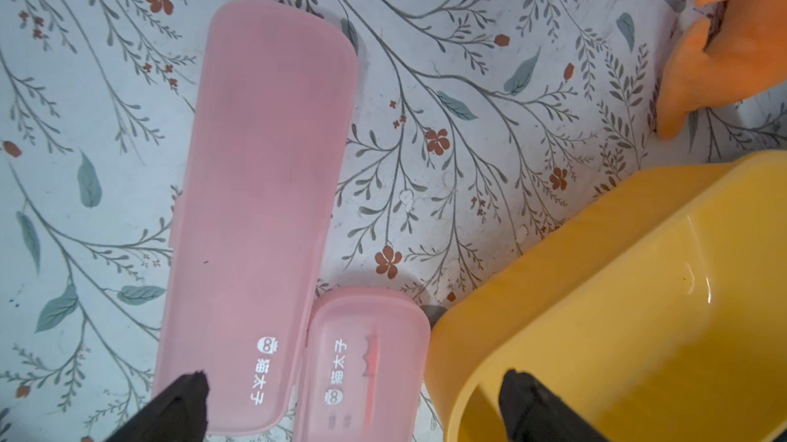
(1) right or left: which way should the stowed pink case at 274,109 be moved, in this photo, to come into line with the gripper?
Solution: right
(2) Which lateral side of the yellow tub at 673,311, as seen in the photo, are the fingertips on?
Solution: left
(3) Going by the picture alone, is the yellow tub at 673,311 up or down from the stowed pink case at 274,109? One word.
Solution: down
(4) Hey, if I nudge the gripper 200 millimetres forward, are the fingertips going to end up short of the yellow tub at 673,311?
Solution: no
